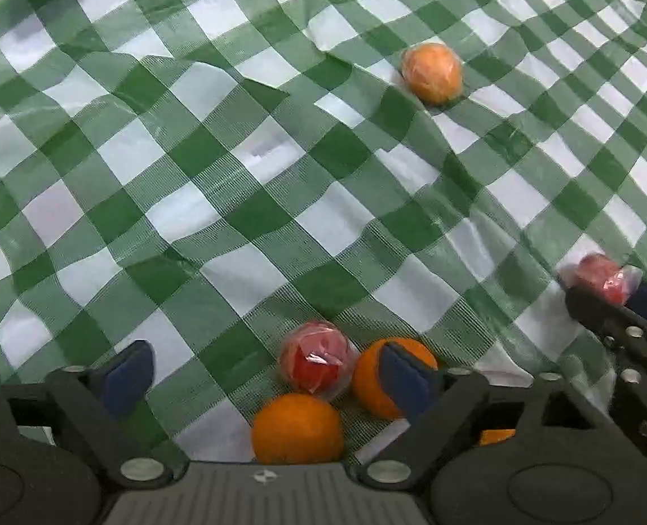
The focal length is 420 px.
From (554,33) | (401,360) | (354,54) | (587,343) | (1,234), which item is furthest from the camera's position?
(554,33)

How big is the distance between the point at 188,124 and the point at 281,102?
2.26 inches

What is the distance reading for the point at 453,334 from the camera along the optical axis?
0.184 metres

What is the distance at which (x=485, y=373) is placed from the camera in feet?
0.576

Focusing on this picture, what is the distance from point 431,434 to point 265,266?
0.463 feet

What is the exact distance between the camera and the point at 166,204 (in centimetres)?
22.0

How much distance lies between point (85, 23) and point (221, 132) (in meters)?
0.125

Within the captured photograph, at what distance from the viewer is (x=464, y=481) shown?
0.058 metres

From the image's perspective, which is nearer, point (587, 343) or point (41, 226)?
point (587, 343)

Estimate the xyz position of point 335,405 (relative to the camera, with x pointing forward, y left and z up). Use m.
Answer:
(0.178, -0.006, -0.063)

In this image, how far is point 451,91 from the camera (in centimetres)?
23.7

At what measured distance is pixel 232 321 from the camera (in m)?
0.192

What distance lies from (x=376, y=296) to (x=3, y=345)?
0.677 ft

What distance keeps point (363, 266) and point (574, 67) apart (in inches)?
10.13

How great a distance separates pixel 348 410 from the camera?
177 mm

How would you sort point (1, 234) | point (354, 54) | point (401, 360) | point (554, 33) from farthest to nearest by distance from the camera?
1. point (554, 33)
2. point (354, 54)
3. point (1, 234)
4. point (401, 360)

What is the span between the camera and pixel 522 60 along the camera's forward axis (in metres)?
0.266

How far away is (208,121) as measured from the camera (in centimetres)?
23.2

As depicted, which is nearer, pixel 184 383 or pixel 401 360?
pixel 401 360

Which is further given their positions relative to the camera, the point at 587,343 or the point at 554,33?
the point at 554,33

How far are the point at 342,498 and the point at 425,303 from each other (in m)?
0.142

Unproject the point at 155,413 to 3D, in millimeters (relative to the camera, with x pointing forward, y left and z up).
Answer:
(175, 76, -71)

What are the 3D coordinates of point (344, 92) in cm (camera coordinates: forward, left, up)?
(24.2, -1.5, 10.3)
